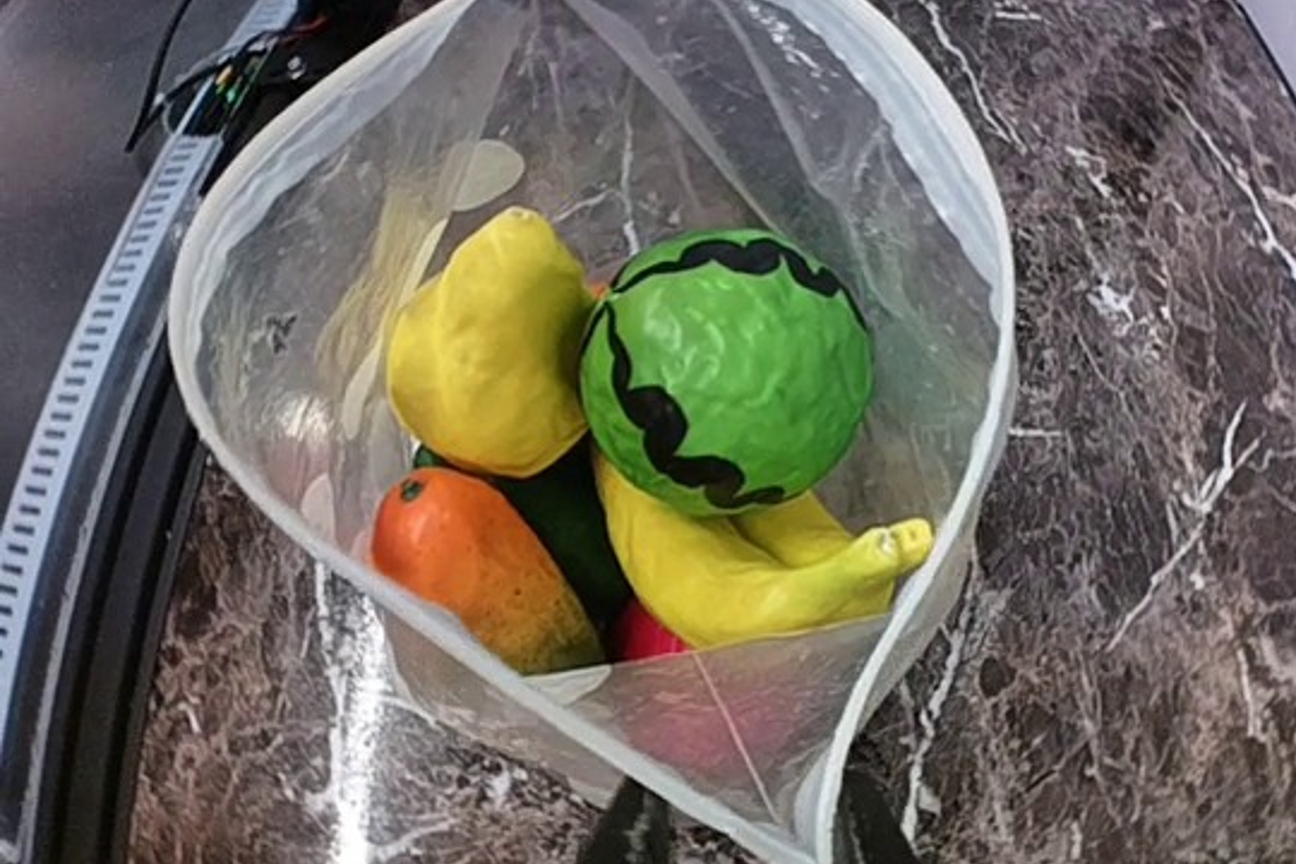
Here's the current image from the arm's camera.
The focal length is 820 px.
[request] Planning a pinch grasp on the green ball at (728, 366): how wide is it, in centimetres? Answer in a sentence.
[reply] To fit around the green ball at (728, 366), the fingers should spread 7.2cm.
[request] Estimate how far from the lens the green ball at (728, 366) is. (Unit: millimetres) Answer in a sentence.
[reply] From the viewpoint of this photo, the green ball at (728, 366) is 187mm away.
